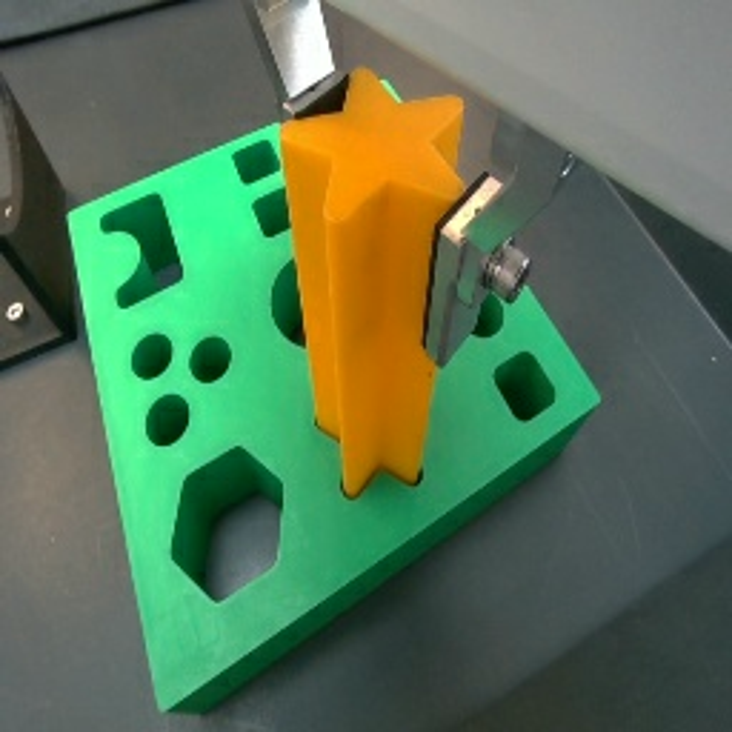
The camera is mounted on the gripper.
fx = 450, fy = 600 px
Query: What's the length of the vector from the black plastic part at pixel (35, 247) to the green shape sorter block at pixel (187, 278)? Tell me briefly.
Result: About 10.2 cm, straight-line.
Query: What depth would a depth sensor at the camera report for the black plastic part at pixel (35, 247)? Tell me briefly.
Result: Roughly 27.1 cm.
